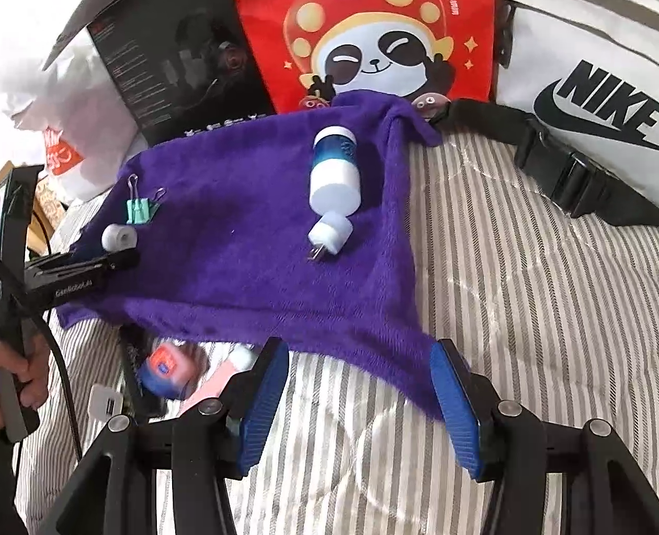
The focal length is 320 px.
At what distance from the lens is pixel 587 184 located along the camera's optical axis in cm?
16.4

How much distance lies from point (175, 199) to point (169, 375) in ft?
0.65

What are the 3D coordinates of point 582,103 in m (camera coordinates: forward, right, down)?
(0.170, 0.197, -0.131)

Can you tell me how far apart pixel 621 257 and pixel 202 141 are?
405 millimetres

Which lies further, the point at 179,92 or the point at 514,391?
the point at 179,92

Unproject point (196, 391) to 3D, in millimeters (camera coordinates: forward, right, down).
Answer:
(179, -85, 77)

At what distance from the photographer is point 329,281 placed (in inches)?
8.11

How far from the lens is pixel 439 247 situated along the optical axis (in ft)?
0.67

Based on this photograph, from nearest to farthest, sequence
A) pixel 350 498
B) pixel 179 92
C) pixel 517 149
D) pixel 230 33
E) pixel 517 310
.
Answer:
pixel 350 498
pixel 517 310
pixel 517 149
pixel 230 33
pixel 179 92

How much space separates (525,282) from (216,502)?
0.643 ft

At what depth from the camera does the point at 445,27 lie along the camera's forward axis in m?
0.20

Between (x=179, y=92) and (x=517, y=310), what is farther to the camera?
(x=179, y=92)

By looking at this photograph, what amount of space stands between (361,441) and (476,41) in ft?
1.04

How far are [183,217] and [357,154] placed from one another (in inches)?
6.92

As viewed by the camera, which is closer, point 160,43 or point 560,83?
point 560,83

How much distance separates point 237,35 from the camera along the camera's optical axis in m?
0.25

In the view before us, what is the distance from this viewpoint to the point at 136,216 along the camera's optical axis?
0.30 meters

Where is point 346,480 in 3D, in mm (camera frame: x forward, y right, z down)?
(141, 6, 111)

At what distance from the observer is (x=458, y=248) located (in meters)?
0.20

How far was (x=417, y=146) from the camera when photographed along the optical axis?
0.27 metres

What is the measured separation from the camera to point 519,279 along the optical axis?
0.579 feet

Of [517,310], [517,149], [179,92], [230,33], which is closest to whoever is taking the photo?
[517,310]

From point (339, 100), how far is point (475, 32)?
14.3 cm
